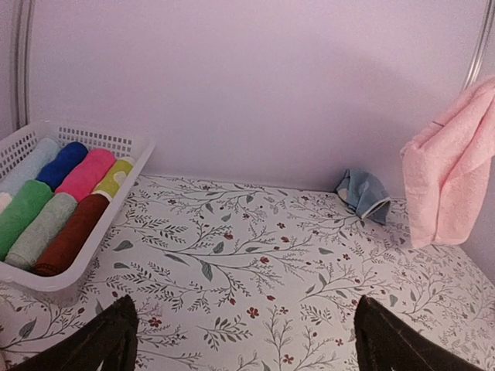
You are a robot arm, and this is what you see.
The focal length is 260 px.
(1) Operator check: the white basket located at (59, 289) left or right of TCP?
Solution: Left.
(2) Does reaching the pink roll located at (90, 171) mean moving the hand left or right?
Solution: Left.
(3) Determine whether the dark blue roll located at (73, 154) is positioned to the right of the gripper in the frame.
Solution: No.
(4) Does the green roll located at (35, 193) appear on the left or right relative to the tool tip?
Solution: Left.
(5) How far in front of the end effector tip, along its axis, is the white basket?
Solution: Roughly 5.3 centimetres.
